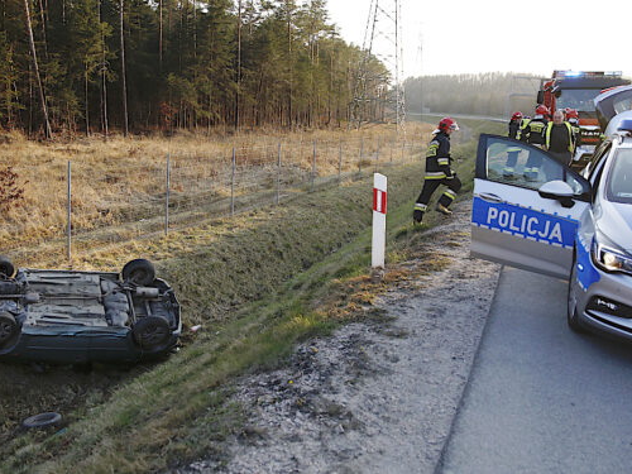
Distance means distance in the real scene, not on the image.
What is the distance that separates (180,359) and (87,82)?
36.8 m

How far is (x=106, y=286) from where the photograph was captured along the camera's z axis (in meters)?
8.10

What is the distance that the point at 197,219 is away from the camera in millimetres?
14333

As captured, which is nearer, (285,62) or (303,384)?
(303,384)

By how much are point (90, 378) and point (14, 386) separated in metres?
0.87

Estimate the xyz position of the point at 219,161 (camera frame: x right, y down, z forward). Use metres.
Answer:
(-3.45, -2.69, 21.37)

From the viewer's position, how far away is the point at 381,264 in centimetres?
744

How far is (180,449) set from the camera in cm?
388

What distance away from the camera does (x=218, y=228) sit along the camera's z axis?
13.5 meters

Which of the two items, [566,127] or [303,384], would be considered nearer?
[303,384]

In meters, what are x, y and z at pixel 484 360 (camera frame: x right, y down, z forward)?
(1.39, 1.03, 5.09)

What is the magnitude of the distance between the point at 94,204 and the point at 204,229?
3.14 m

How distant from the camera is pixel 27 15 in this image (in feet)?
94.0

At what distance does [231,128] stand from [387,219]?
33.4 meters

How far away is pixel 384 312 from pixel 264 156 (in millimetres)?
18117

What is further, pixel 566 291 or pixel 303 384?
pixel 566 291

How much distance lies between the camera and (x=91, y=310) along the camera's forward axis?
738 centimetres

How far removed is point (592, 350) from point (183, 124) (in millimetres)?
43480

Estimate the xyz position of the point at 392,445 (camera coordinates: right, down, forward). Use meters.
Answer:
(0.47, 1.30, 3.80)

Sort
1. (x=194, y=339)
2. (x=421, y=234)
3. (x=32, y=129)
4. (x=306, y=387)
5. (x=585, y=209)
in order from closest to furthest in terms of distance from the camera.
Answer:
(x=306, y=387)
(x=585, y=209)
(x=194, y=339)
(x=421, y=234)
(x=32, y=129)

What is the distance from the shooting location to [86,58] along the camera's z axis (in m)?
34.4

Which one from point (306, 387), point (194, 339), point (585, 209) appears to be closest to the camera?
point (306, 387)

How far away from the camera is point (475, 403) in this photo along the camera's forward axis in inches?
171
